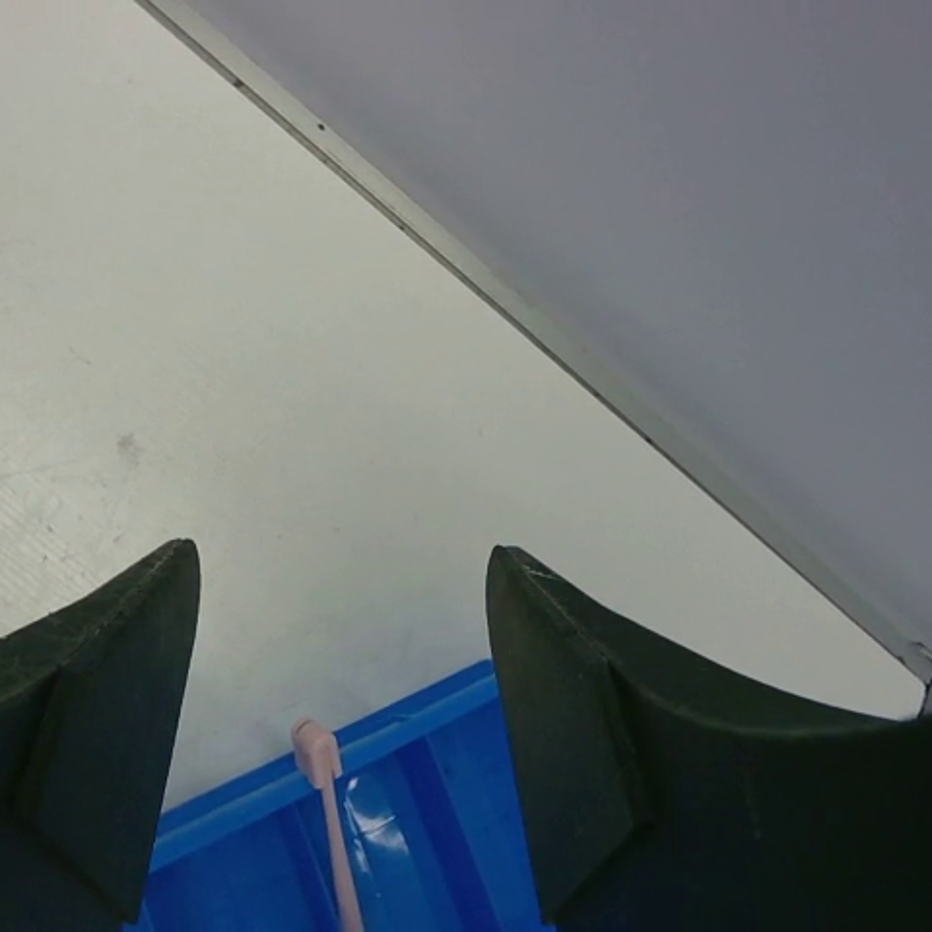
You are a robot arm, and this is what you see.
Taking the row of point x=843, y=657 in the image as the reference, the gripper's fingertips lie above it.
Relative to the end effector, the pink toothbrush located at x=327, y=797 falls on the left.
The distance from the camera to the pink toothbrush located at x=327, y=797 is 37 cm.
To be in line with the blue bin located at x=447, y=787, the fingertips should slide 6 cm to the right.
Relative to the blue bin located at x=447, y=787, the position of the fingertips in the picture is higher.
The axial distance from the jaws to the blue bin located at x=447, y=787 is 6 cm.
